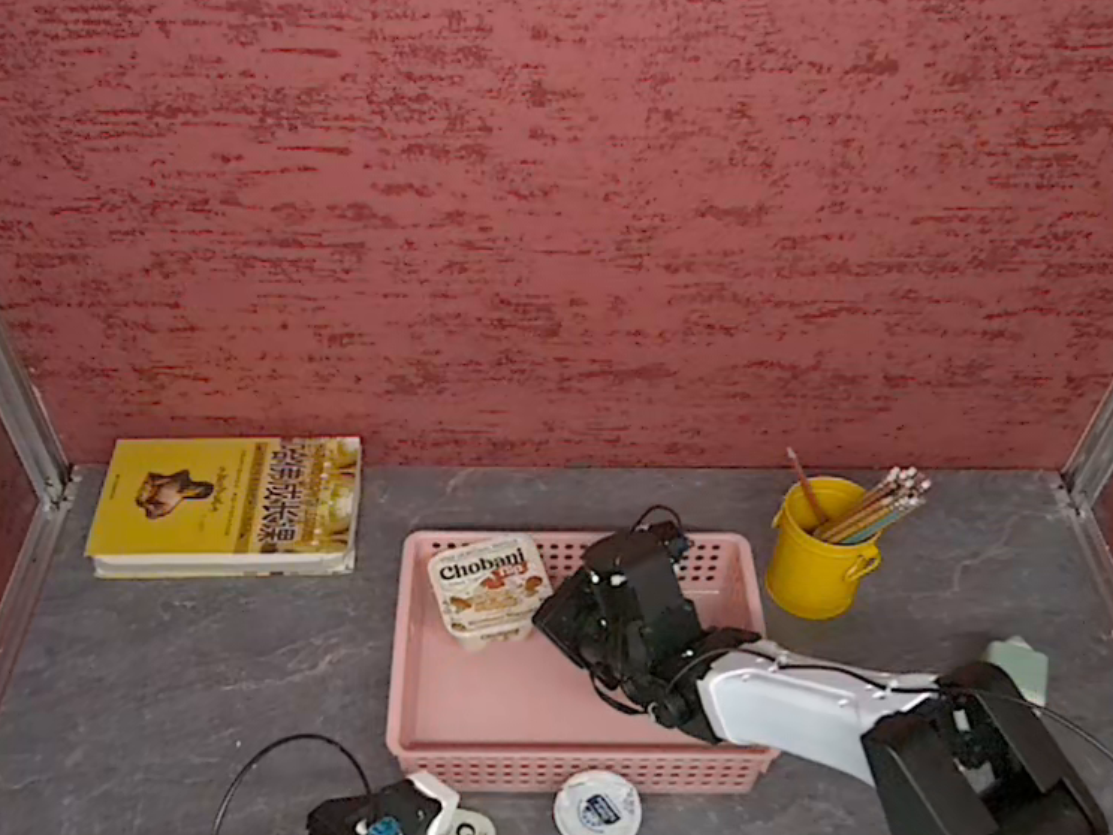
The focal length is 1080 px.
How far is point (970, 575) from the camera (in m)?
1.146
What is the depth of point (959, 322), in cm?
111.1
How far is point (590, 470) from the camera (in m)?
1.253
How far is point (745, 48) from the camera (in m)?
0.893
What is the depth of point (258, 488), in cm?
117.1
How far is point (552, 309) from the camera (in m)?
1.098
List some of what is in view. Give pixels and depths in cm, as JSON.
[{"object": "small Dairy Farmers yogurt cup", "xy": [597, 811], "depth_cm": 90.5}, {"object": "yellow metal pencil cup", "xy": [813, 575], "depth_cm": 106.1}, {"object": "yellow book", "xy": [162, 508], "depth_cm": 115.0}, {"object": "bundle of coloured pencils", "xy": [898, 493], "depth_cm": 99.2}]
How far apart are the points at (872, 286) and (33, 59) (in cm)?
79.0
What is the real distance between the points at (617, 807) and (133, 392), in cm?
70.4
